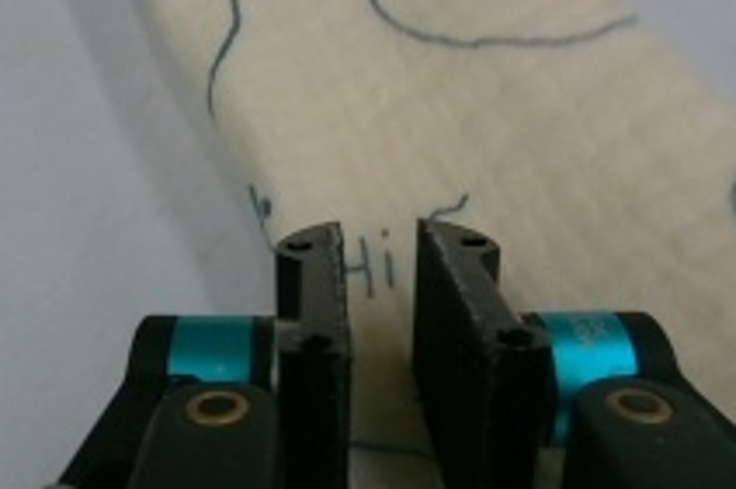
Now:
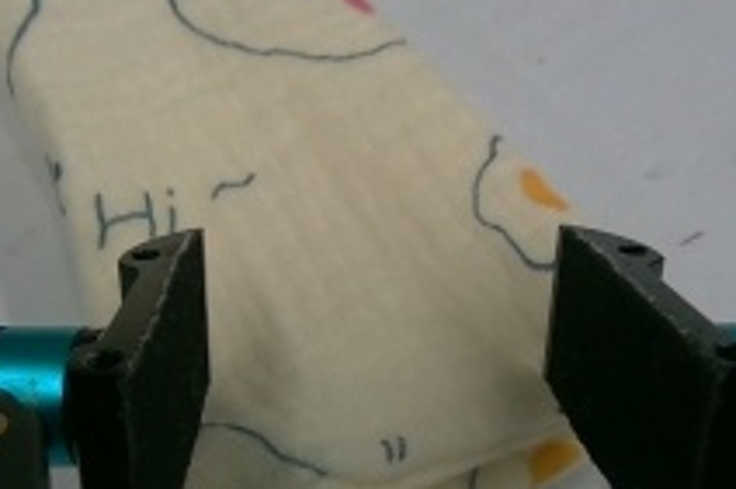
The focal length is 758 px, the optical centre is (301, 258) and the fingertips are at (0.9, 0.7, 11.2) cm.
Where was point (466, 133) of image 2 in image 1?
[718, 130]
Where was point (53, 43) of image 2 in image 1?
[255, 61]
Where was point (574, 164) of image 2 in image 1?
out of view
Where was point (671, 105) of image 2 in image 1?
out of view
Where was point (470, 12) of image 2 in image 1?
out of view
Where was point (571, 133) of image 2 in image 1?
out of view
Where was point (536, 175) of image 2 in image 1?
out of view
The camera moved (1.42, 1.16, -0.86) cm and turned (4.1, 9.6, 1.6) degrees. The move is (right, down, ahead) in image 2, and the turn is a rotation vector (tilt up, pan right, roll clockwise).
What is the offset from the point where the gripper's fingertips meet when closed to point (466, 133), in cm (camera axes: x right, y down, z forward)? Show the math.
In image 1: (718, 130)
Lens distortion: small
With the camera's turn undone = (718, 130) rotated by (-4.1, -9.6, -1.6) degrees = (560, 183)
Disparity in x = 560 - 466 = 94 px
Pixels from centre = 560 - 301 = 259 px
Depth = (focal length * move right - pixels from centre * move ahead) / disparity = (758 * 1.42 - 259 * (-0.86)) / 94 = (1076.36 - (-222.74)) / 94 = 1299.1 / 94 = 13.8 cm
Right of the camera = (x - centre x) * depth / focal length = (466 - 301) * 13.8 / 758 = 3.0 cm
Down from the camera = (y - centre y) * depth / focal length = (133 - 258) * 13.8 / 758 = -2.3 cm
From the fingertips = (right, down, depth) - fingertips = (3.0, -2.3, 13.8) - (0.9, 0.7, 11.2) = (2.1, -3.0, 2.6) cm
Between the fingers? no
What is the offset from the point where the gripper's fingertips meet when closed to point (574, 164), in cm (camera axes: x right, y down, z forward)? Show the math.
In image 1: out of view, so can't triangulate
Estimated depth: about 13.9 cm
Right of the camera = (x - centre x) * depth / focal length = (574 - 301) * 13.9 / 758 = 5.0 cm
Down from the camera = (y - centre y) * depth / focal length = (164 - 258) * 13.9 / 758 = -1.7 cm
From the fingertips = (right, down, depth) - fingertips = (5.0, -1.7, 13.9) - (0.9, 0.7, 11.2) = (4.1, -2.4, 2.7) cm
Between the fingers? no
